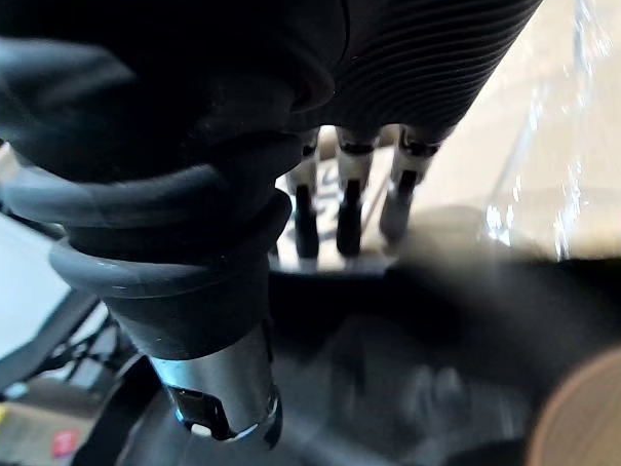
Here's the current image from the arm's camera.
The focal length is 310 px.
Prompt: What is the depth value of point (431, 423)?
A. 6.4 cm B. 11.4 cm
Response: B

Prompt: Range to point (576, 327)?
A. 4.8 cm B. 48.1 cm C. 10.3 cm D. 22.3 cm
Response: C

Prompt: What depth would a depth sensor at the camera report for point (474, 293)?
A. 4.4 cm B. 12.9 cm C. 6.3 cm D. 9.0 cm
Response: B

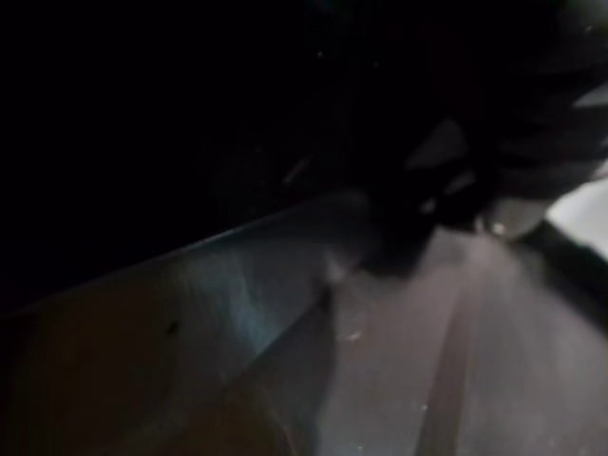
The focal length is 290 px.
Prompt: What is the depth value of point (570, 393)?
A. 5.0 cm B. 7.3 cm
Response: B

Prompt: Range to point (393, 294)?
A. 14.0 cm B. 4.0 cm C. 7.5 cm
Response: C

Prompt: What depth would a depth sensor at the camera report for point (142, 344)?
A. 8.6 cm B. 5.1 cm
Response: B

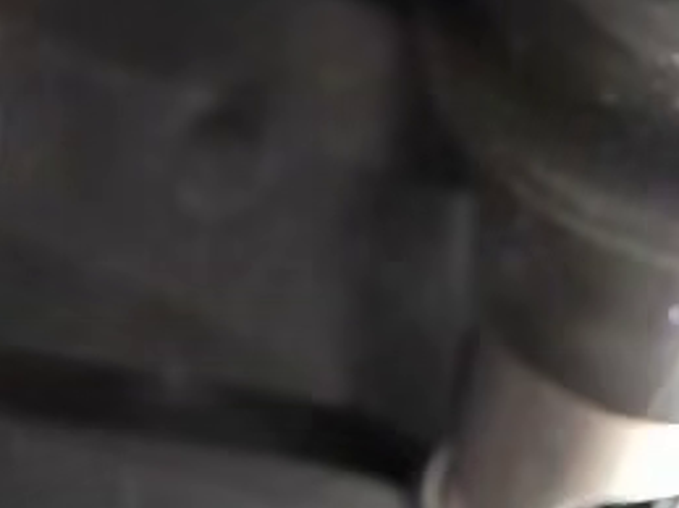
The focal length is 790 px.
Prompt: What is the depth value of point (252, 236)?
A. 6.6 cm B. 1.9 cm C. 12.3 cm D. 3.6 cm
Response: C

Prompt: Range to point (211, 155)?
A. 7.9 cm B. 12.2 cm C. 18.8 cm
Response: B

Prompt: What depth would a depth sensor at the camera report for point (53, 200)?
A. 11.9 cm B. 1.2 cm C. 5.5 cm D. 2.5 cm
Response: A

